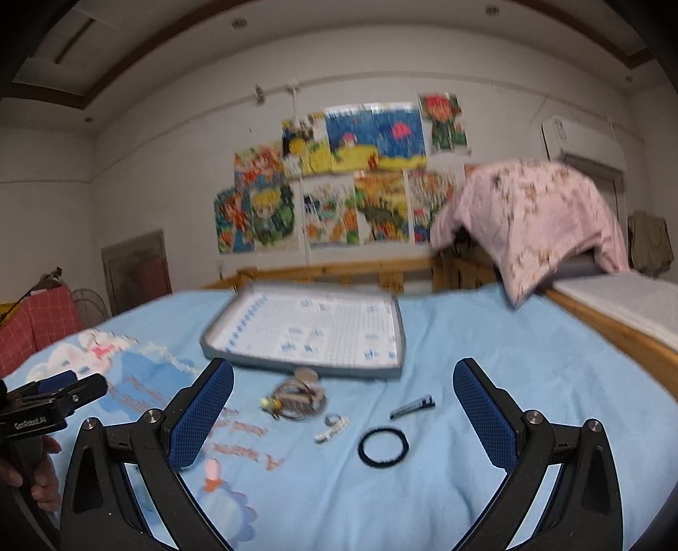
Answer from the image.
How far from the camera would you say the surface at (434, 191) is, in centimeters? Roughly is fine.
~122 centimeters
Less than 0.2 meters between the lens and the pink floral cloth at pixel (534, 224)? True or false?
false
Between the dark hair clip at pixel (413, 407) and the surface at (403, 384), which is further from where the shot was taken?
the surface at (403, 384)
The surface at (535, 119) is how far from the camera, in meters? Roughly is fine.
~1.01 meters
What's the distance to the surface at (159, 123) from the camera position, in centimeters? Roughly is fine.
~130 centimeters
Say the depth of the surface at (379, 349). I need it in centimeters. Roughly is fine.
~45 centimeters
